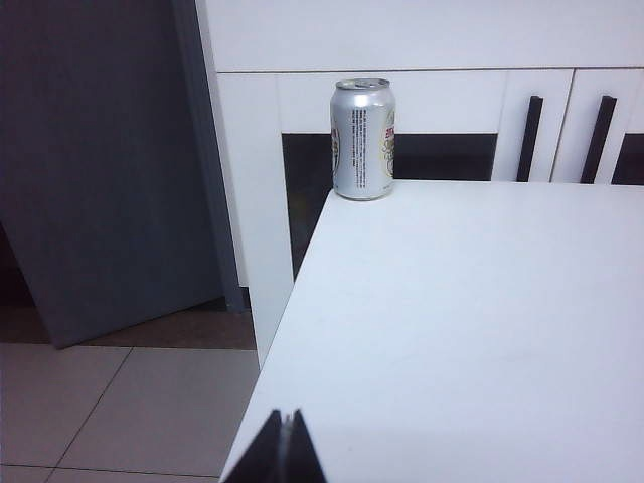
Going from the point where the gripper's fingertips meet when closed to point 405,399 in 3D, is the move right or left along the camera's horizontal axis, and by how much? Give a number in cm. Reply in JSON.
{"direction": "right", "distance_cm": 5.0}

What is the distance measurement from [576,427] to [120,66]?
1274 millimetres

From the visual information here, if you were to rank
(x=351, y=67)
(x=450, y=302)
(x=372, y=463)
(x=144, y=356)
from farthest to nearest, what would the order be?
(x=144, y=356), (x=351, y=67), (x=450, y=302), (x=372, y=463)

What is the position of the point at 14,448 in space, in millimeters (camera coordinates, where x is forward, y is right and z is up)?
(1164, -809, -527)

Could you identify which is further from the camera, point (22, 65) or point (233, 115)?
point (22, 65)

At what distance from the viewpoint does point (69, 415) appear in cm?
125.1

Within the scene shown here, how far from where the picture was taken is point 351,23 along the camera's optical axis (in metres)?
0.489

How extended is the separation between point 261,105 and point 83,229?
3.346 feet

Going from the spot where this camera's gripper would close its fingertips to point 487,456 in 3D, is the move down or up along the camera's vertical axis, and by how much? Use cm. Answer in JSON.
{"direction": "down", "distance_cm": 6.4}

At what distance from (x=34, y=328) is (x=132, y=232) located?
0.549m

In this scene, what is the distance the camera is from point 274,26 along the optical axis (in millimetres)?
497

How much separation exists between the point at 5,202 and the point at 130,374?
589 millimetres

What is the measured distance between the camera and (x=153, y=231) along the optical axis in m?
1.432

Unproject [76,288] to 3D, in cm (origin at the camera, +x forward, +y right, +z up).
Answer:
(140.7, -77.7, -14.0)

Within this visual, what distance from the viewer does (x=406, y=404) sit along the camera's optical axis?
24.6 centimetres

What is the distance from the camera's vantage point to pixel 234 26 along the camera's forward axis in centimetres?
50.2

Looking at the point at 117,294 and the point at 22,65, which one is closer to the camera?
the point at 22,65

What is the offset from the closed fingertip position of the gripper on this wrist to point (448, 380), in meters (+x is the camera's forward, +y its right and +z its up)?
(0.165, 0.076, -0.041)

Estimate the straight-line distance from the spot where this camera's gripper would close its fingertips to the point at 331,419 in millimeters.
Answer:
155

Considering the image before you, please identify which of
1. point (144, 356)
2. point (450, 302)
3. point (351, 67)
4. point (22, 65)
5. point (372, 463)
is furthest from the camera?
point (144, 356)

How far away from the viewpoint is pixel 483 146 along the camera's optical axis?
1.774 feet

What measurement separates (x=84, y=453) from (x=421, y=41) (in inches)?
48.12

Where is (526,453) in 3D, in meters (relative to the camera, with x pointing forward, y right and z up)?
(0.219, 0.094, -0.101)

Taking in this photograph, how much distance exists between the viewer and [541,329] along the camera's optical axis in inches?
11.67

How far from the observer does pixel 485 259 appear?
1.226 feet

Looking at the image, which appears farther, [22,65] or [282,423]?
[22,65]

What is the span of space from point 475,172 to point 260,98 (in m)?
0.274
